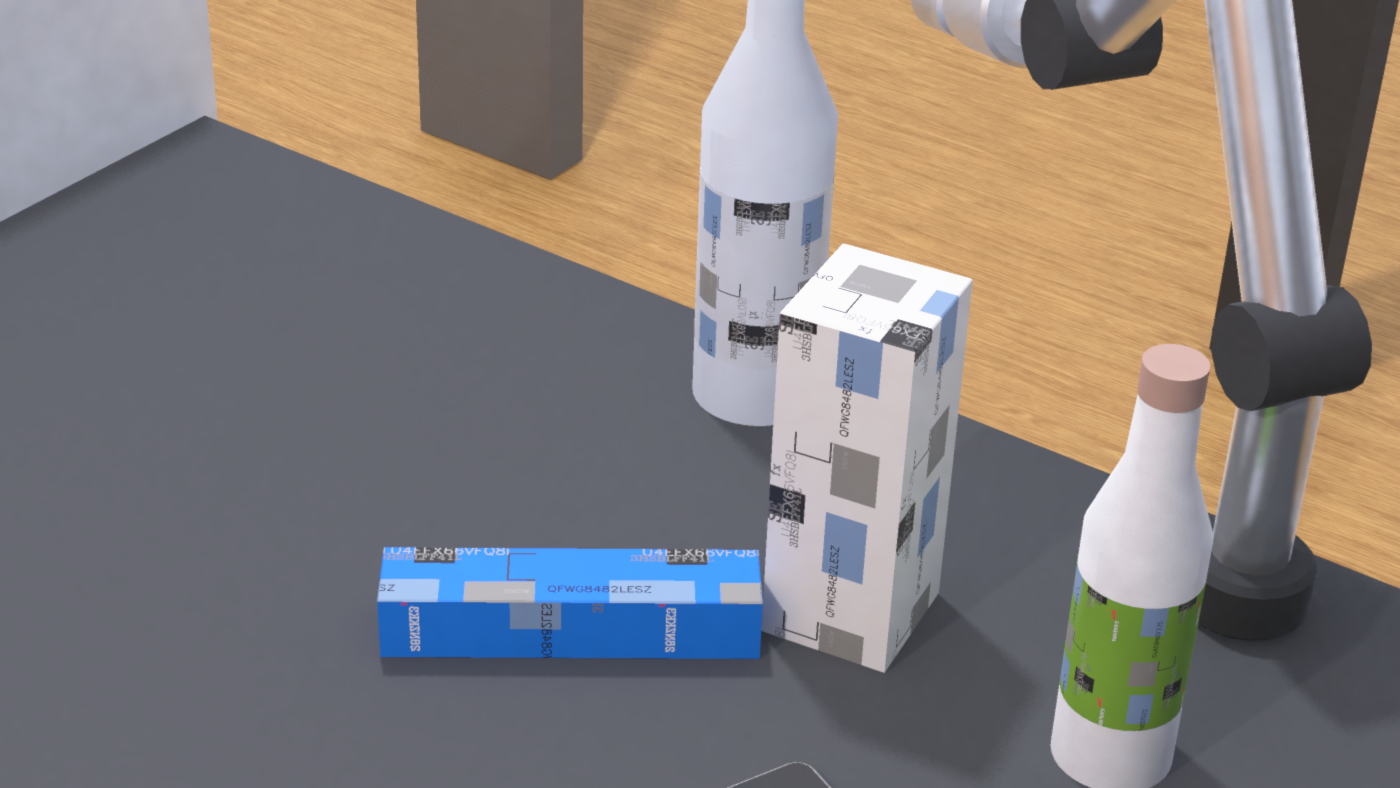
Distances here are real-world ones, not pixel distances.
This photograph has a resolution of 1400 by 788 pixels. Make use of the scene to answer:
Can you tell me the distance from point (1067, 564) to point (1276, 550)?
0.12 metres

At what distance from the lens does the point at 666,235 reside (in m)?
2.94

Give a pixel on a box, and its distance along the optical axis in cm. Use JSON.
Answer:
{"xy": [863, 453], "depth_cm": 119.8}

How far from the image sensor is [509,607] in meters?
1.25

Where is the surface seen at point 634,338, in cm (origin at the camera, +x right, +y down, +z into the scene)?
(-4.0, -3.4, 152.0)

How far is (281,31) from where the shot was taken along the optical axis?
336.0 centimetres

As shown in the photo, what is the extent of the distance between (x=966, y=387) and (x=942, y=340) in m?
1.51

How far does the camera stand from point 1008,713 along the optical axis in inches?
48.90

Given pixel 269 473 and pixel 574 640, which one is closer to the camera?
pixel 574 640

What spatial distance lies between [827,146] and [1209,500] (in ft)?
4.19

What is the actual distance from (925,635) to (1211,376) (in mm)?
1505

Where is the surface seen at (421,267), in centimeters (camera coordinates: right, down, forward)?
(-17.9, -8.1, 158.2)

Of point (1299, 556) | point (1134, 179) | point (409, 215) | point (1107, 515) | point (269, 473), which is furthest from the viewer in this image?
point (1134, 179)

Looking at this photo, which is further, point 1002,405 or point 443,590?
point 1002,405

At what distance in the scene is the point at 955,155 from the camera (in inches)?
123.07

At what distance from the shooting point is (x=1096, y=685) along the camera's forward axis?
1166 mm

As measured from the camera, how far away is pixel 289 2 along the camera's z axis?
3.44 m

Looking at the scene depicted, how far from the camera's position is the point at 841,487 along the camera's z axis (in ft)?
3.99
